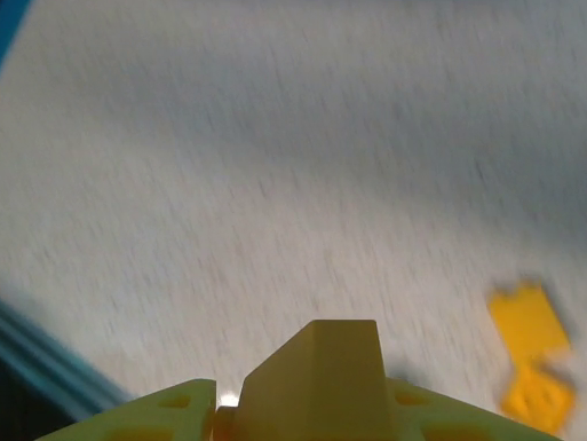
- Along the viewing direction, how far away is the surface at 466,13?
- 32.4cm
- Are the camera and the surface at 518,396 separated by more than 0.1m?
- yes
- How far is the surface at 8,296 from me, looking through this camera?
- 42.5cm
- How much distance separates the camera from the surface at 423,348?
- 28.3cm
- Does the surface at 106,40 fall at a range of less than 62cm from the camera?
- yes
